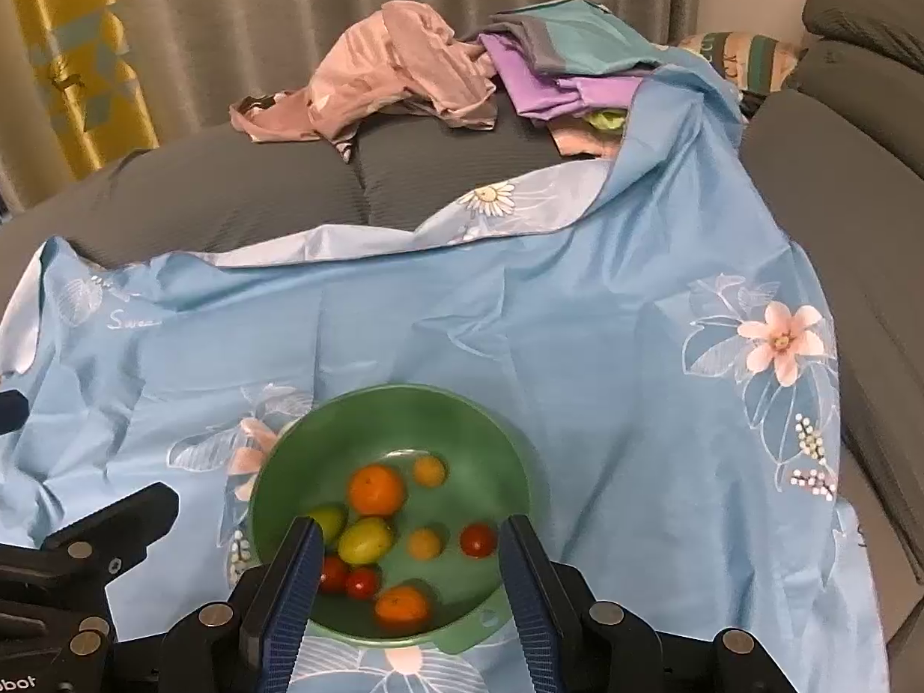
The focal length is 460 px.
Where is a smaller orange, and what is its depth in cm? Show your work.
Location: (378, 488)
Endpoints: (347, 490), (405, 490)
Apparent size = 405 - 347 = 58 px
True size ~ 4.8 cm
Distance from the camera = focal length * true size / apparent size = 460 * 4.8 / 58 = 38.1 cm
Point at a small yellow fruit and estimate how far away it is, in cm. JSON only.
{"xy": [424, 545], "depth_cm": 34.8}
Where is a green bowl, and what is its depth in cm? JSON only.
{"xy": [390, 423], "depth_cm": 39.4}
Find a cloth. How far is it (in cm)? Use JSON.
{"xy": [399, 55], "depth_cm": 46.3}
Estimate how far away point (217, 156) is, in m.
0.548
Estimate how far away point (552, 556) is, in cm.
34.8
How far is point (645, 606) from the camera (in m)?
0.318
